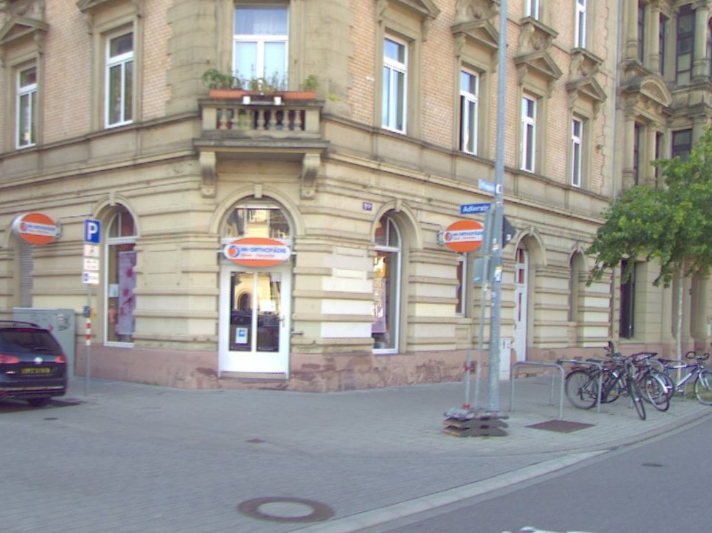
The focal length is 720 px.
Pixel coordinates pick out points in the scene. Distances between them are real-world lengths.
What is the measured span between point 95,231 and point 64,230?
384cm

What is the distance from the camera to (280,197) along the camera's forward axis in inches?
562

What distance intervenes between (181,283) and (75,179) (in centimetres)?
408

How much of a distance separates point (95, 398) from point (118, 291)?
4.32 m

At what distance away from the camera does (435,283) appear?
17.3 m

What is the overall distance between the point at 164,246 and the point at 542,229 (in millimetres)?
11207

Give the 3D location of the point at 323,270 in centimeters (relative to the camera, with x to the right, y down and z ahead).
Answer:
(-67, 7, 1434)

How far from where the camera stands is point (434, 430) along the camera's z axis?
10139mm

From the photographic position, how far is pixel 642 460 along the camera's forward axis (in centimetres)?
897

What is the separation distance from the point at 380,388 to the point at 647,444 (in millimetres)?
5619

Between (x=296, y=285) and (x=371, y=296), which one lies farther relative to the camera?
(x=371, y=296)

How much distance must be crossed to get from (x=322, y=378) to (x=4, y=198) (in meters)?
9.48

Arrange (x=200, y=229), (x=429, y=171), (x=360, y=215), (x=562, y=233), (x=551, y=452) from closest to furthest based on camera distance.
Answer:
(x=551, y=452)
(x=200, y=229)
(x=360, y=215)
(x=429, y=171)
(x=562, y=233)

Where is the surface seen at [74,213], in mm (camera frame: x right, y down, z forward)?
(-6384, -1214, 15823)

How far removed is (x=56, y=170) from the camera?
1590 cm

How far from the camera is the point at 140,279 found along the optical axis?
48.0 feet

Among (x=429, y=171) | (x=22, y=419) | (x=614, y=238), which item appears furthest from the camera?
(x=614, y=238)

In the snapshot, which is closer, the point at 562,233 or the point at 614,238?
the point at 614,238

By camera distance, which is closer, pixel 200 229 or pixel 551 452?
pixel 551 452

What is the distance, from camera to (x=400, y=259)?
1697 cm

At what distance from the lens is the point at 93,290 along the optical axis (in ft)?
50.7

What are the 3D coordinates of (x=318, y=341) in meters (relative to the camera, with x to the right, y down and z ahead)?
(-0.76, 1.42, 14.28)

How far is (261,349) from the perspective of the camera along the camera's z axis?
568 inches
